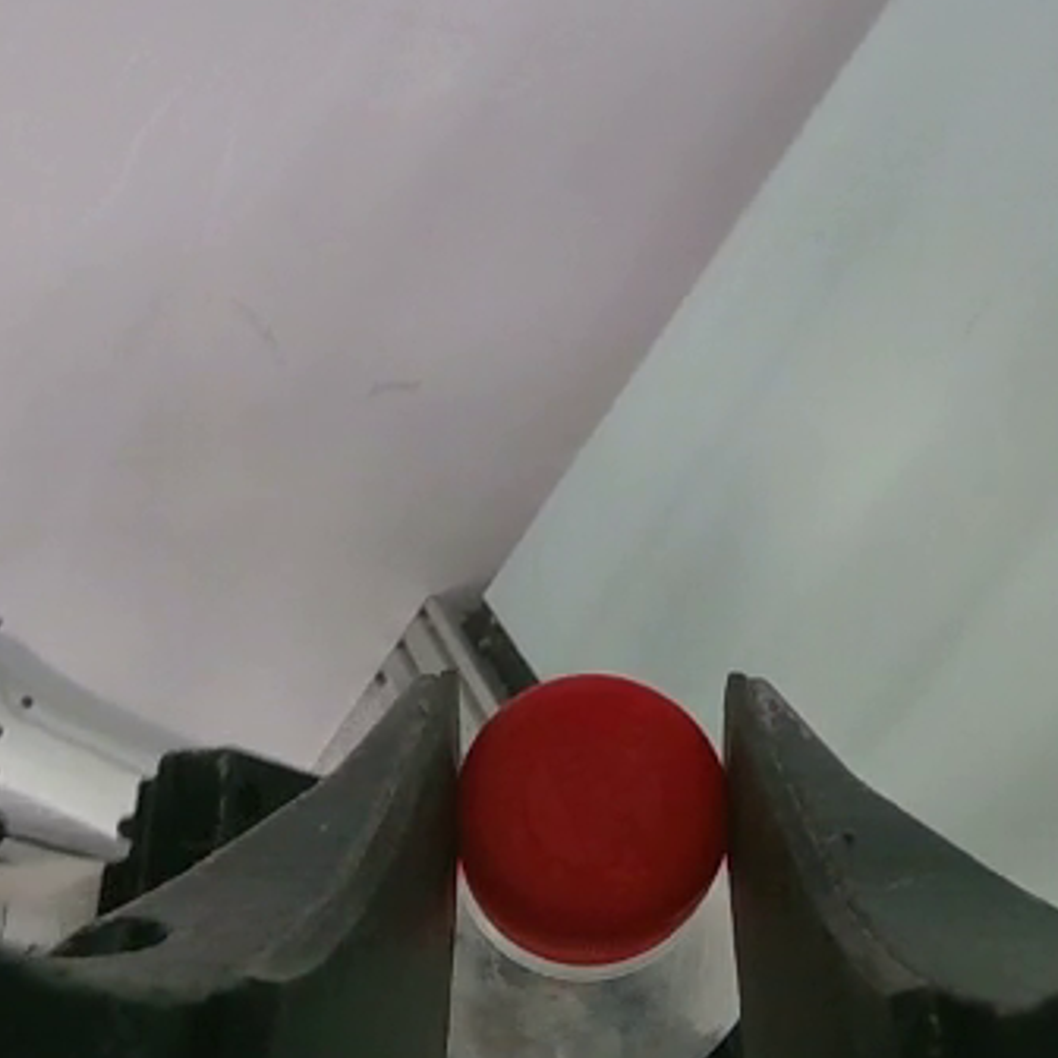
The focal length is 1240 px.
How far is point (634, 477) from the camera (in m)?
0.786
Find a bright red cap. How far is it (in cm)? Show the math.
Pixel: (590, 782)
Edges: (593, 675), (593, 965)
Span in the image = 965 - 675 = 290 px
Actual span ≈ 3.1 cm
Distance from the camera = focal length × actual span / span in the image = 1240 × 3.1 / 290 = 13.3 cm
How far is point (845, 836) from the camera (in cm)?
9.3
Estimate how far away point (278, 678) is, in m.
0.901
